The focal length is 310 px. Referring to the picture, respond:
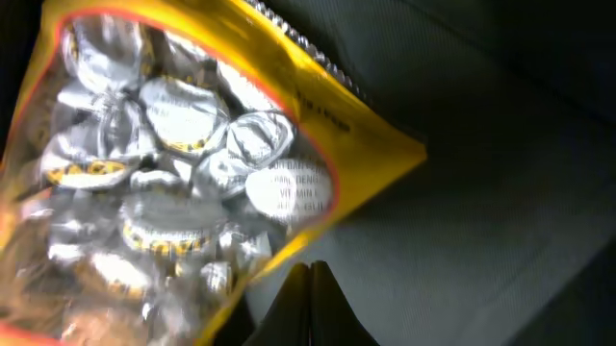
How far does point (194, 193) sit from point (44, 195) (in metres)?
0.039

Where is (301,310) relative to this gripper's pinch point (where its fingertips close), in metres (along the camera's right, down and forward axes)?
(-0.001, -0.005, -0.028)

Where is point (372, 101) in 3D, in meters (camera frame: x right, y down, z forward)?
(0.022, -0.023, 0.101)

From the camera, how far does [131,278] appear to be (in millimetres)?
83

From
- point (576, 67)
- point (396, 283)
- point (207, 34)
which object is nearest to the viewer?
point (207, 34)

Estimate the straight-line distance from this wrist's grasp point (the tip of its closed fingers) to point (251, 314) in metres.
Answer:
0.048

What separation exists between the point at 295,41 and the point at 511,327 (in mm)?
144

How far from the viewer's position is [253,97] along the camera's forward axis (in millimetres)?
80

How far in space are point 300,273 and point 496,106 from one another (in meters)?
0.082

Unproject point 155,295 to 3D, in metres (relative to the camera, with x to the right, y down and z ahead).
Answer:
(-0.041, 0.034, 0.084)

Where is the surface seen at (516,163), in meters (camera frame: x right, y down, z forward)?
(0.073, -0.003, 0.107)

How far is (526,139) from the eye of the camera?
4.11 inches

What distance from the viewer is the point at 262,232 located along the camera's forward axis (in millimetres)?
87

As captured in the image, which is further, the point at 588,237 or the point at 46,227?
the point at 588,237

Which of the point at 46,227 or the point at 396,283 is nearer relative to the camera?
the point at 46,227

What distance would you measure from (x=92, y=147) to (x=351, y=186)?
0.225 feet

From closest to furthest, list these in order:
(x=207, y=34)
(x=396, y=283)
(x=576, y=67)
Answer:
(x=207, y=34) → (x=576, y=67) → (x=396, y=283)

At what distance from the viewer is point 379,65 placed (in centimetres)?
9.9

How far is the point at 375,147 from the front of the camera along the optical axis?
91 mm

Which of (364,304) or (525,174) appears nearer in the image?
(525,174)

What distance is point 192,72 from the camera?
0.079 m

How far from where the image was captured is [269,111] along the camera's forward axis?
0.263 feet

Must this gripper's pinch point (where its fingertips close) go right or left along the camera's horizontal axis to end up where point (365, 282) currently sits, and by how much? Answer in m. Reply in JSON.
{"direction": "right", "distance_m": 0.025}

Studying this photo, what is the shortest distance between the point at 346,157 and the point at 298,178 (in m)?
0.015

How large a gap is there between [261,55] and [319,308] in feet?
0.207

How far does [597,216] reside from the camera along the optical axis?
11.2cm

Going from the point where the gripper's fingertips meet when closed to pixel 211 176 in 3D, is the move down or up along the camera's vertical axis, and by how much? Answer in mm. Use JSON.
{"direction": "up", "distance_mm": 34}
